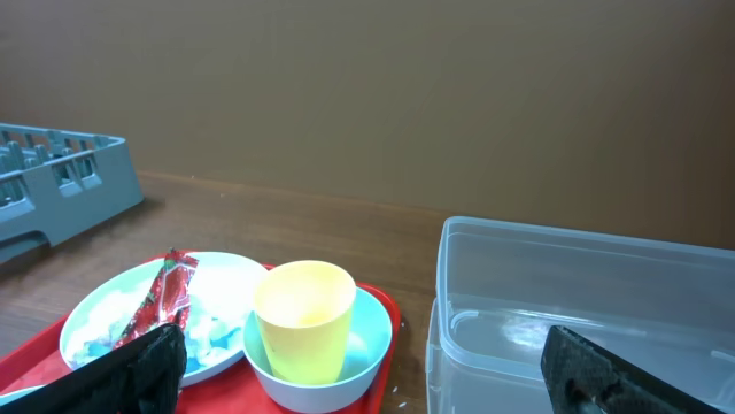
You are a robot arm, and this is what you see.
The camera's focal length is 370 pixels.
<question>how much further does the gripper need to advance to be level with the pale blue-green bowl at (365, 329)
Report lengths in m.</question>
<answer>approximately 0.188 meters</answer>
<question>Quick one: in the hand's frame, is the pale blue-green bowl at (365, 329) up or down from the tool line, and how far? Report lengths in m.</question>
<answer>down 0.170 meters</answer>
